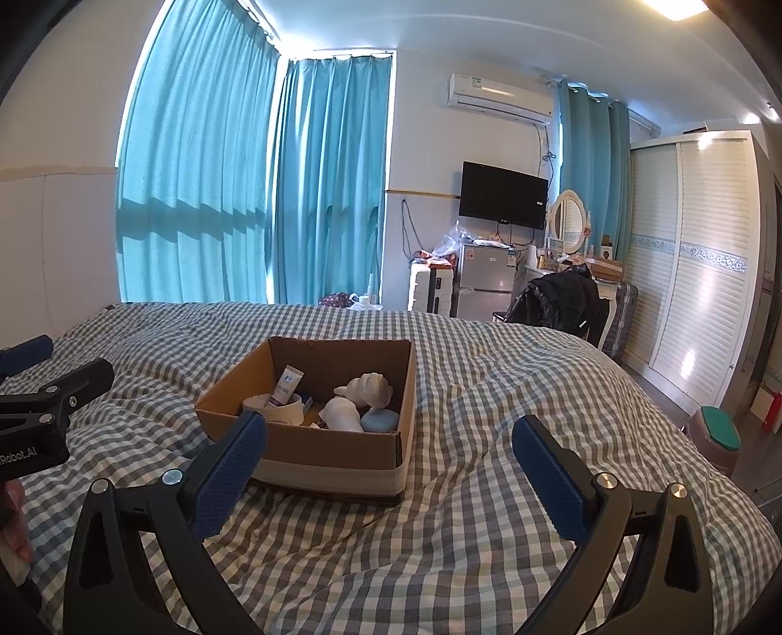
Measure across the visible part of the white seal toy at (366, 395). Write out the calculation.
Real size ≈ 5.0 cm
Edges: (357, 378), (374, 411)
Apparent size = sqrt((374 - 357)^2 + (411 - 378)^2) = 37 px
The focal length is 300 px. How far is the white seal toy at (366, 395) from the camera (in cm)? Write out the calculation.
Distance from the camera = focal length * real size / apparent size = 300 * 5.0 / 37 = 40.5 cm
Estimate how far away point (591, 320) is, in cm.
116.3
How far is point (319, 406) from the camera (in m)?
0.44
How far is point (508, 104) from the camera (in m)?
1.74
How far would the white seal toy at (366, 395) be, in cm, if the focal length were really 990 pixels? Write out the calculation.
Distance from the camera = focal length * real size / apparent size = 990 * 5.0 / 37 = 133.8 cm
